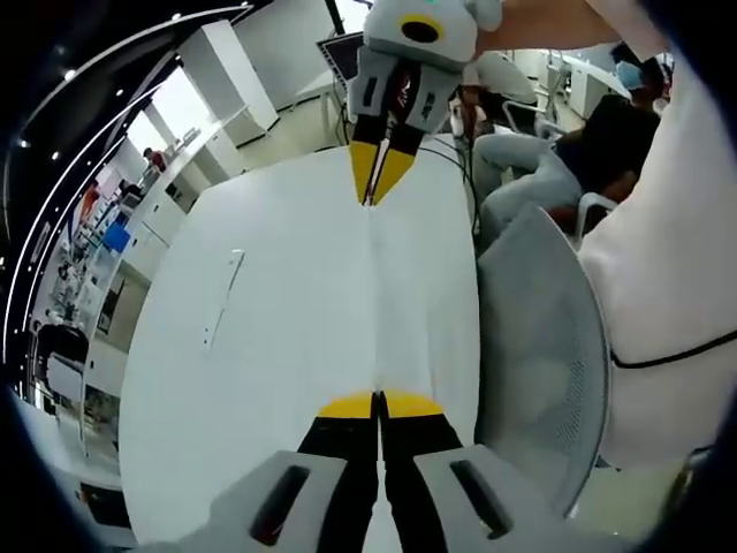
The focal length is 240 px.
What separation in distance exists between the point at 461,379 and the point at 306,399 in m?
0.252

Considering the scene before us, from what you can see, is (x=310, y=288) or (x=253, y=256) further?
(x=253, y=256)

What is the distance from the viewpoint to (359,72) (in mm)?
135

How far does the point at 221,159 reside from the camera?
222.9cm

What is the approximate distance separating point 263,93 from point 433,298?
467.4 centimetres

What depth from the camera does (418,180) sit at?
56.8 cm

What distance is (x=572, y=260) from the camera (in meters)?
0.226

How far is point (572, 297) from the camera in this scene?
0.223 m

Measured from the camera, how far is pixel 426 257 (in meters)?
0.449

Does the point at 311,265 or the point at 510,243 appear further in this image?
the point at 311,265

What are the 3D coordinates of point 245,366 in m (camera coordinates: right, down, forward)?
(-0.262, 0.182, 0.421)

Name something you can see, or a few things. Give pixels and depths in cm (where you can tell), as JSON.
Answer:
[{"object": "clear plastic zip bag", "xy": [372, 302]}, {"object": "thin pale strip", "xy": [221, 297], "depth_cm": 53.7}, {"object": "grey mesh chair", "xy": [541, 346]}, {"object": "white table", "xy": [276, 334], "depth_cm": 44.4}]

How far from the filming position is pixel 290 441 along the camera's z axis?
0.328 metres

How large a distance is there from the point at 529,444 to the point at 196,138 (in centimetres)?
448.7

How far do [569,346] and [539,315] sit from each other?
65 mm

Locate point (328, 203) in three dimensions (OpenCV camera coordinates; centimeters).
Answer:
(-12.0, -19.1, 60.5)

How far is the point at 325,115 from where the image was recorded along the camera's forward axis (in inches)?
81.89

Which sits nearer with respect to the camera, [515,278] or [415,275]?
[515,278]
